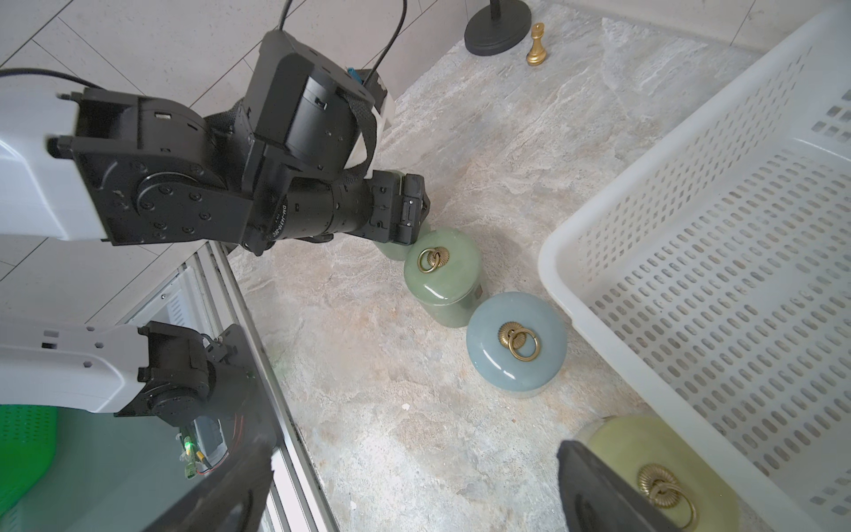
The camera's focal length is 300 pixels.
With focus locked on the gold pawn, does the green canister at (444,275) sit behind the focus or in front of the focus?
In front of the focus
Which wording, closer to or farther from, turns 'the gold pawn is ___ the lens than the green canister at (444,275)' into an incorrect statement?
Closer to
